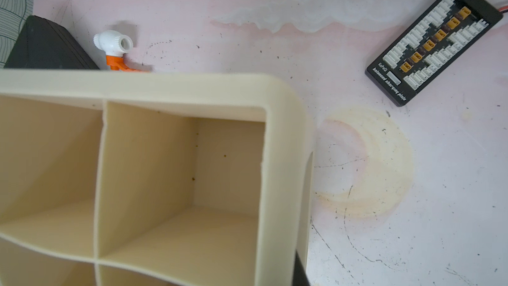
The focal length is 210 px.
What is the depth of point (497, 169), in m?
0.26
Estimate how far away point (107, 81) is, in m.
0.08
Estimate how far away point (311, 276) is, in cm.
32.6
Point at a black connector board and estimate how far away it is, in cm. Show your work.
Pixel: (460, 16)
Endpoints: (413, 23), (451, 62)
Apparent size = sqrt((451 - 413)^2 + (62 - 23)^2) = 54 px
Actual size ≈ 6.6 cm
Depth = focal length * actual size / apparent size = 210 * 6.6 / 54 = 25.7 cm
